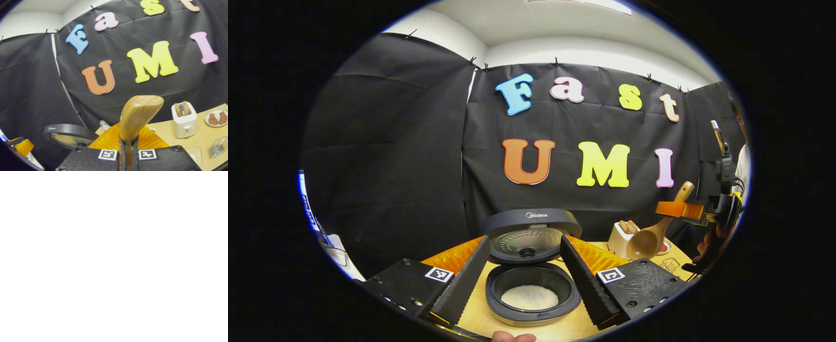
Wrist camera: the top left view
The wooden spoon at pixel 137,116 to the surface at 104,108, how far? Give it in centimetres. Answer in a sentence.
The direct distance between the wooden spoon at pixel 137,116 and the surface at 104,108 works out to 86.1 cm.

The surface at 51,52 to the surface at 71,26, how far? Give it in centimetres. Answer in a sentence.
The direct distance between the surface at 51,52 and the surface at 71,26 works out to 37.6 cm.

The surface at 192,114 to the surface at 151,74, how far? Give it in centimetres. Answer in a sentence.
The direct distance between the surface at 192,114 and the surface at 151,74 works out to 45.8 cm.

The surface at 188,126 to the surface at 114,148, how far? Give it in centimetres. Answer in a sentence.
The direct distance between the surface at 188,126 and the surface at 114,148 works out to 47.9 cm.

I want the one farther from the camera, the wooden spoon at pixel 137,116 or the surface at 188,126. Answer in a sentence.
Comparing the surface at 188,126 and the wooden spoon at pixel 137,116, the more distant object is the surface at 188,126.

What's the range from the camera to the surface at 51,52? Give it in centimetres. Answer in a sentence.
The estimated depth of the surface at 51,52 from the camera is 83.1 cm.

